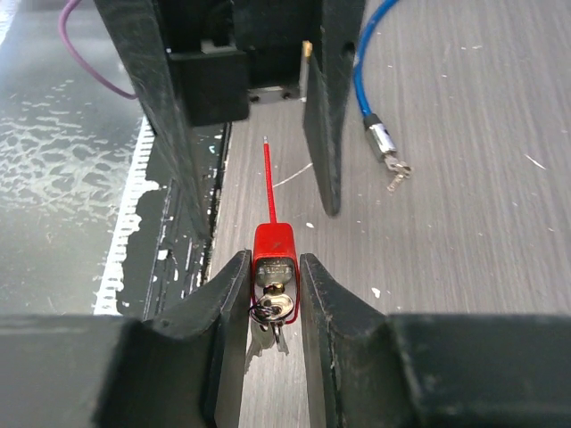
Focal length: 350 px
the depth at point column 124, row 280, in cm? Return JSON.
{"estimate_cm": 42.6}
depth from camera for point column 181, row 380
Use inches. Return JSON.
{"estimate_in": 2.2}
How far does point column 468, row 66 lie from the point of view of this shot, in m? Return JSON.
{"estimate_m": 0.466}
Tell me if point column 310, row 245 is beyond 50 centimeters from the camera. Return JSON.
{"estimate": false}
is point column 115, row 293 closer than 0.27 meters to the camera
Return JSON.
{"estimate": false}
